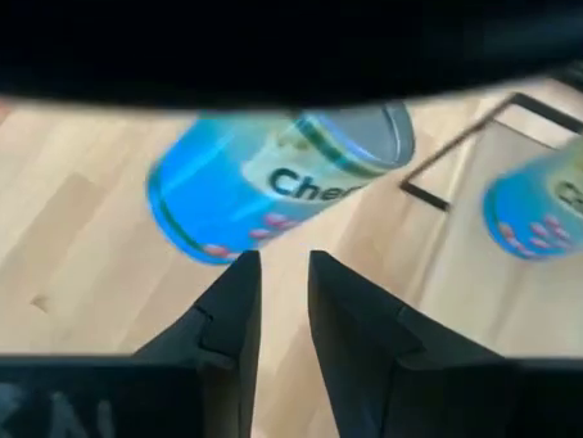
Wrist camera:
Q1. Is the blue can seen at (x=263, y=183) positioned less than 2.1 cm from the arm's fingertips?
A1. no

